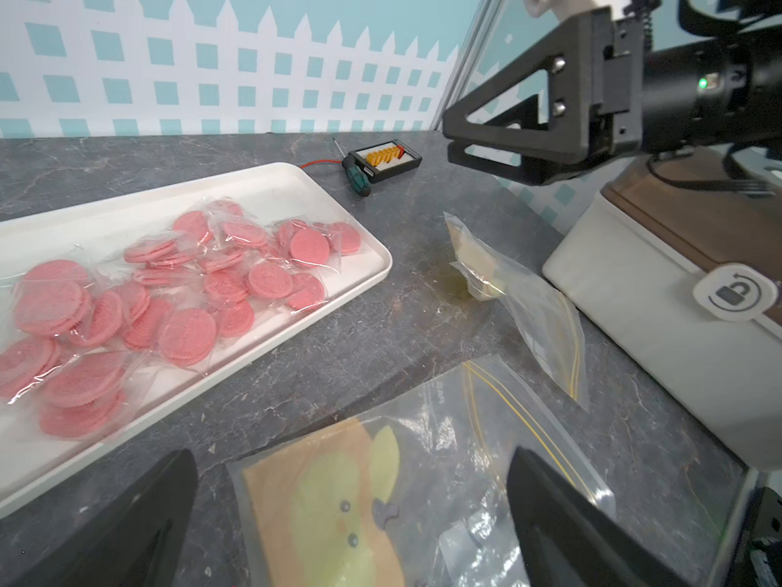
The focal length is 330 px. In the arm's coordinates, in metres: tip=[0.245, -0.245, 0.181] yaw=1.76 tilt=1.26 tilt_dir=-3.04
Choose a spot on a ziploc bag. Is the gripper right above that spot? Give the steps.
Ziploc bag: at (407, 482)
Where the gripper would land: (278, 560)
Gap right in the image ≈ 0.095 m
Gap up in the image ≈ 0.049 m
Image right, in the arm's axes = (cos(yaw), sin(yaw)) = (cos(1.76), sin(1.76)) = (-0.188, 0.982)
Image up, in the arm's axes = (-sin(yaw), cos(yaw)) = (-0.982, -0.188)
Move = gap right × image right + gap up × image up = 0.095 × (-0.188, 0.982) + 0.049 × (-0.982, -0.188) = (-0.066, 0.084) m
New position = tip + move = (0.245, -0.245) + (-0.066, 0.084) = (0.179, -0.161) m
Length of the move = √((-0.066)² + 0.084²) = 0.107 m
Lined up (within 0.02 m)? 0.107 ≥ 0.02, so no
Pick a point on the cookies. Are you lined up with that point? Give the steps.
Cookies: at (188, 337)
Where the gripper would land: (278, 560)
Gap right in the image ≈ -0.094 m
Gap up in the image ≈ 0.126 m
Image right, in the arm's axes = (cos(yaw), sin(yaw)) = (cos(1.76), sin(1.76)) = (-0.188, 0.982)
Image up, in the arm's axes = (-sin(yaw), cos(yaw)) = (-0.982, -0.188)
Move = gap right × image right + gap up × image up = -0.094 × (-0.188, 0.982) + 0.126 × (-0.982, -0.188) = (-0.106, -0.116) m
New position = tip + move = (0.245, -0.245) + (-0.106, -0.116) = (0.139, -0.361) m
Length of the move = √((-0.106)² + (-0.116)²) = 0.157 m
Lined up (within 0.02 m)? 0.157 ≥ 0.02, so no
